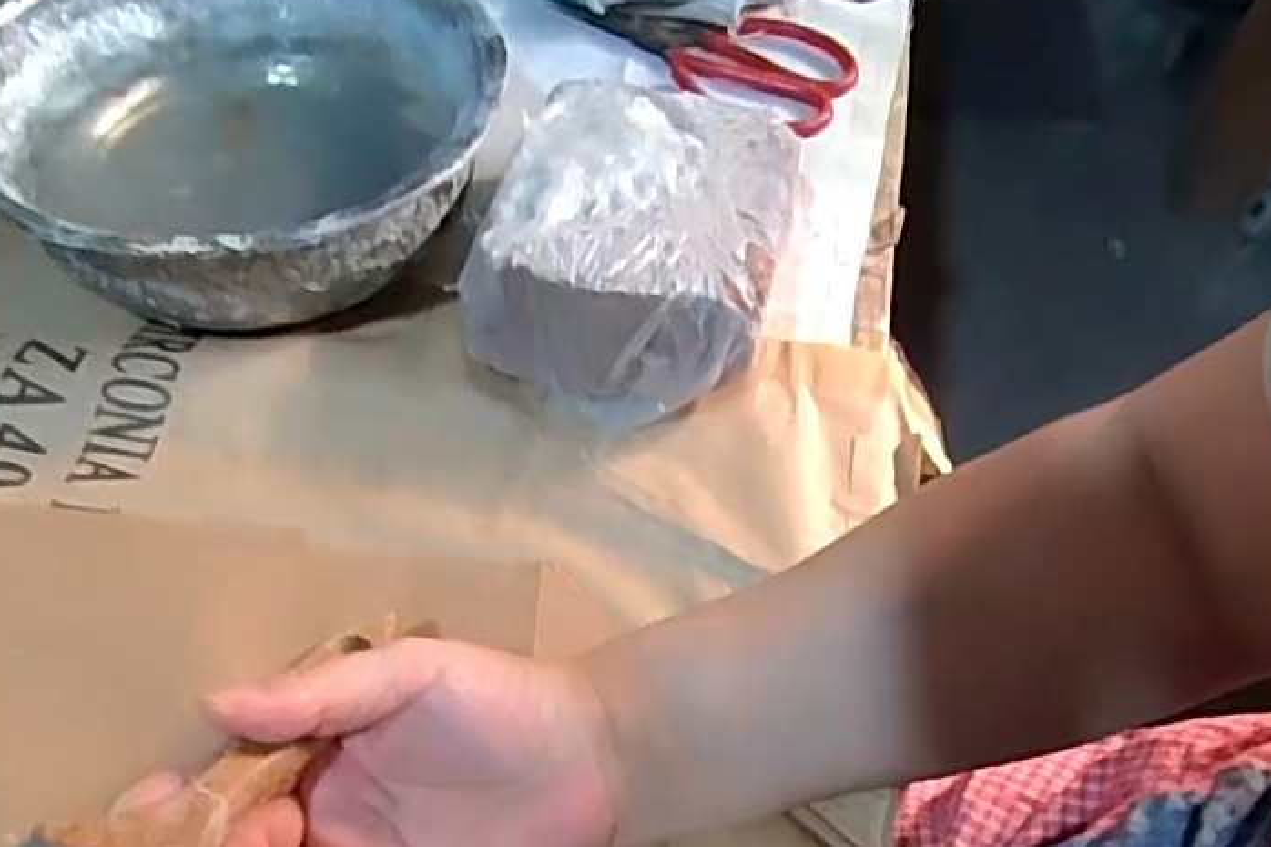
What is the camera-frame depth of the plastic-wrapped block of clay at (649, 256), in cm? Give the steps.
Edge pixels: (679, 92), (583, 420)
Physical size across the view: about 14.5 cm
Size in the image = sqrt((679 - 583)^2 + (420 - 92)^2) = 342 px
Focal length: about 1090 px
Depth = focal length * physical size / size in the image = 1090 * 14.5 / 342 = 46.2 cm
